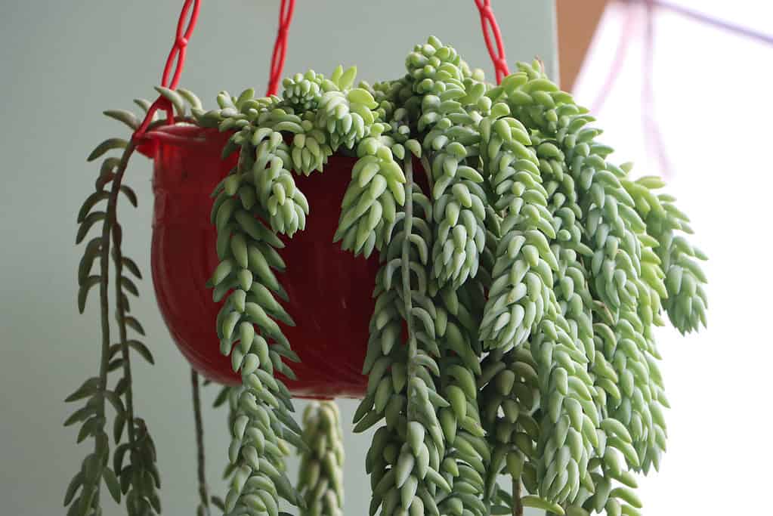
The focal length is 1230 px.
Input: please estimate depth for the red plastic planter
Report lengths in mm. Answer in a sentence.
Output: The red plastic planter is at a depth of 592 mm.
